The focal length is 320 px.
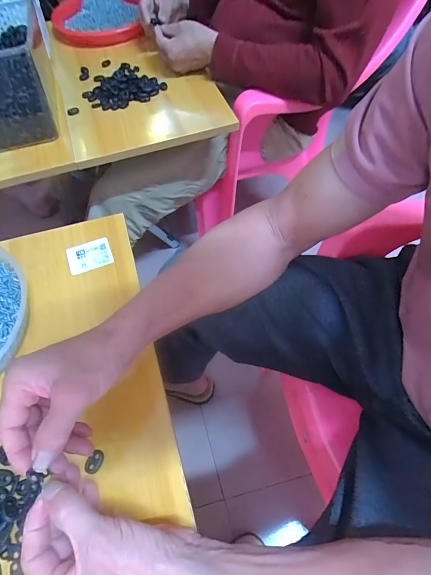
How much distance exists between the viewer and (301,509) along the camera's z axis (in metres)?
0.681

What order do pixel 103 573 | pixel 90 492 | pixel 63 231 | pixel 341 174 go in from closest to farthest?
pixel 103 573 → pixel 90 492 → pixel 341 174 → pixel 63 231

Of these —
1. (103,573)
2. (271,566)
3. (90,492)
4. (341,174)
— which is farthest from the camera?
(341,174)

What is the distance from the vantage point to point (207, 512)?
672 millimetres

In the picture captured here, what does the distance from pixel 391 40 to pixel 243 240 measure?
57.8 centimetres

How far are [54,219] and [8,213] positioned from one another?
15.2 cm

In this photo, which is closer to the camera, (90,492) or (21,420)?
(21,420)

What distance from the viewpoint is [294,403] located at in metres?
0.522

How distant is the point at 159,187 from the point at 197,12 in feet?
1.577

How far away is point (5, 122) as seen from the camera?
0.535 m

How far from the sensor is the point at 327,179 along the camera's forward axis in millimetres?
327

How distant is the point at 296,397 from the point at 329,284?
0.202 meters

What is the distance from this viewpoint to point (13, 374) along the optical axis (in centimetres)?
23.2

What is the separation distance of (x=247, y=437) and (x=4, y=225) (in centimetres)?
111.8

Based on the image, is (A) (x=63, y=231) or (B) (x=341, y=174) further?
(A) (x=63, y=231)

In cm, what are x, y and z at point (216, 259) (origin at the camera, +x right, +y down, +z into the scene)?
(0.1, -2.8, 34.7)

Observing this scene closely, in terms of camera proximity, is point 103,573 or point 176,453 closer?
point 103,573

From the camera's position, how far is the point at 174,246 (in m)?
1.078

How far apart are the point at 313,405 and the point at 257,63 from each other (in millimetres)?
624

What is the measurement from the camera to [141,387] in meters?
0.346

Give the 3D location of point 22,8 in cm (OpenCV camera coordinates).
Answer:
(-36.3, -51.8, 62.4)

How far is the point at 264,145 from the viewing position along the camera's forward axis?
29.87 inches

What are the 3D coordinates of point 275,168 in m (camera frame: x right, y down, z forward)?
(0.153, -0.307, 0.875)
